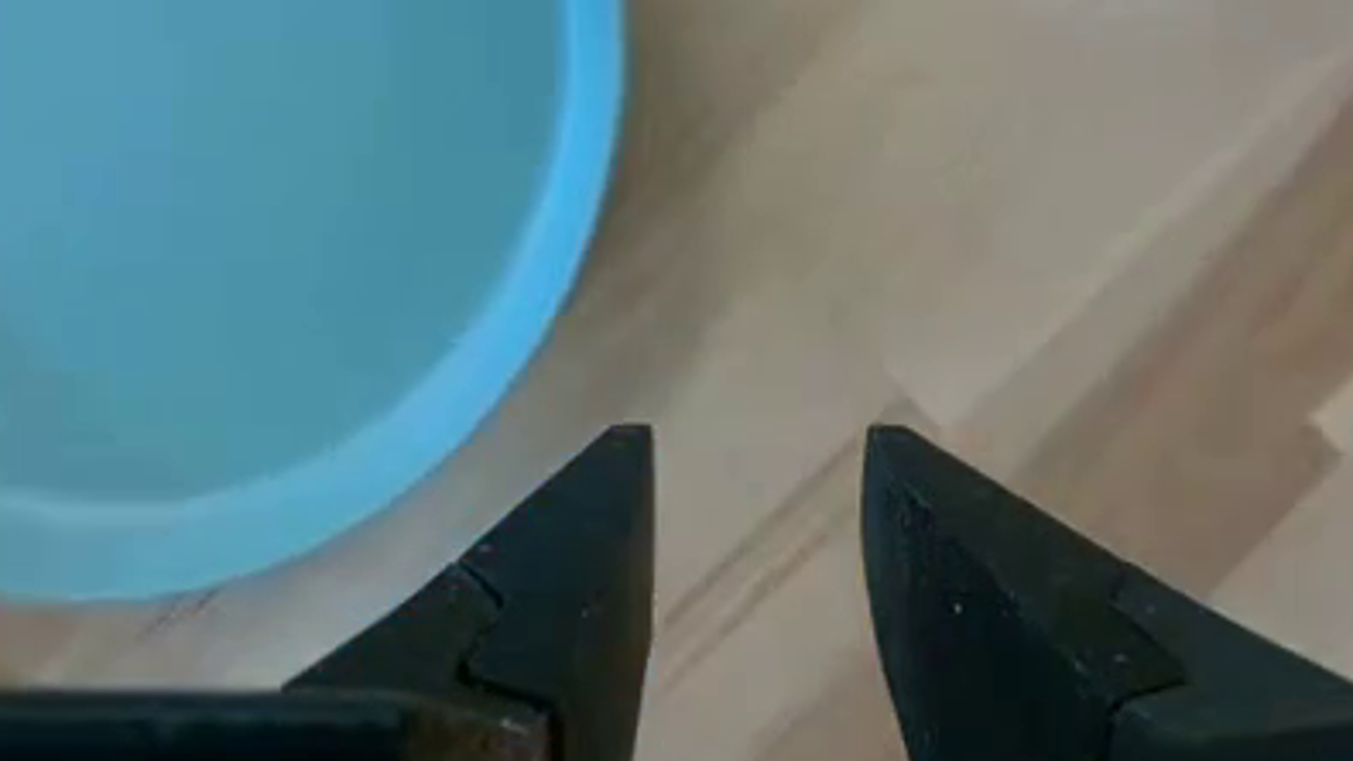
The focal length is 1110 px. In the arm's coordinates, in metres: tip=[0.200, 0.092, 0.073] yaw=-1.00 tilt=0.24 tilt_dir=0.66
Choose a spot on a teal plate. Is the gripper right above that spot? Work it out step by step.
Teal plate: pixel (83, 104)
Going straight down, the gripper lands at: (741, 335)
Gap right in the picture ≈ -0.114 m
Gap up in the picture ≈ 0.041 m
Picture right, in the arm's axes = (cos(yaw), sin(yaw)) = (cos(-1.00), sin(-1.00)) = (0.540, -0.841)
Picture up, in the arm's axes = (-sin(yaw), cos(yaw)) = (0.841, 0.540)
Move = gap right · picture right + gap up · picture up = -0.114 · (0.540, -0.841) + 0.041 · (0.841, 0.540) = (-0.027, 0.118) m
Target = tip + move = (0.200, 0.092) + (-0.027, 0.118) = (0.173, 0.210) m
Distance to move = √((-0.027)² + 0.118²) = 0.121 m
Lined up (within 0.02 m)? 0.121 ≥ 0.02, so no
